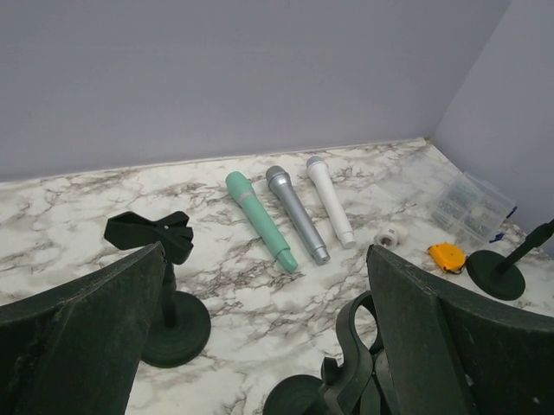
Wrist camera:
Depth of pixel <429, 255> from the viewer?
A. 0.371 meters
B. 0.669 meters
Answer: B.
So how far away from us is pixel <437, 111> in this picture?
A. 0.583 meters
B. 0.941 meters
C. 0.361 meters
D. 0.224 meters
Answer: B.
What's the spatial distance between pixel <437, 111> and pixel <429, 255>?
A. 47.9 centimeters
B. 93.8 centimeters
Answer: A.
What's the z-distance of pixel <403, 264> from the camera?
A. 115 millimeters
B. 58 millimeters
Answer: A.
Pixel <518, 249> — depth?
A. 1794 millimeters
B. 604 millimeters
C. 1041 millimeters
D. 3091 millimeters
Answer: B.
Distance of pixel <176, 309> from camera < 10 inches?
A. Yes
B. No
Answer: B.
